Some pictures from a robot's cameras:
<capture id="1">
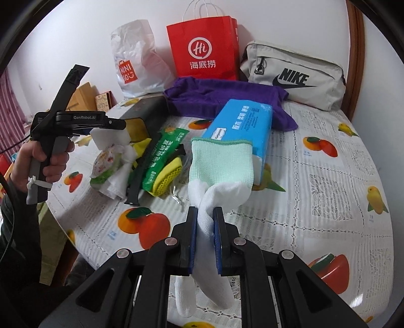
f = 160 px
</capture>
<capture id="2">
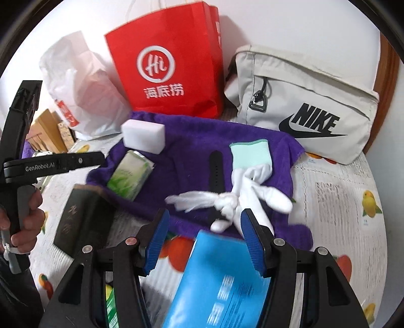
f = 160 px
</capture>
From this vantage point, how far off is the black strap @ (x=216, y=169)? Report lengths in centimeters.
about 26.3 cm

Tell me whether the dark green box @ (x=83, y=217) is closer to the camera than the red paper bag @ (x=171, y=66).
yes

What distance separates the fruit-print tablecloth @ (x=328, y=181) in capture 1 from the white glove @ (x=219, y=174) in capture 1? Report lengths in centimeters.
about 18.6 cm

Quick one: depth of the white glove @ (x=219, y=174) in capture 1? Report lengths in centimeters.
about 16.6 cm

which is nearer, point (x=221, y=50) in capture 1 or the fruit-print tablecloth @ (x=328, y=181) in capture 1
the fruit-print tablecloth @ (x=328, y=181) in capture 1

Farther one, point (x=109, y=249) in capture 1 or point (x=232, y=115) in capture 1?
point (x=232, y=115) in capture 1

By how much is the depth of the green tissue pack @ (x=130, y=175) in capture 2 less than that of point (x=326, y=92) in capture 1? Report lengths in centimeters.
8.5 cm

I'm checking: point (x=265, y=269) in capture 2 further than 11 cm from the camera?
no

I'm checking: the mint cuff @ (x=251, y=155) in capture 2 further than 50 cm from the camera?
no

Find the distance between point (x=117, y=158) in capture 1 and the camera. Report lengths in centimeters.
about 21.9 cm

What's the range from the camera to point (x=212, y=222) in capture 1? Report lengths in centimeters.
about 11.1 cm

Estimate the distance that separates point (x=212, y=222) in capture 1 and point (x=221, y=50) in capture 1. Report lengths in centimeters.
about 52.8 cm

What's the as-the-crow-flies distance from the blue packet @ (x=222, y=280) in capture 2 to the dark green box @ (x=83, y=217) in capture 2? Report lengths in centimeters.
about 19.8 cm

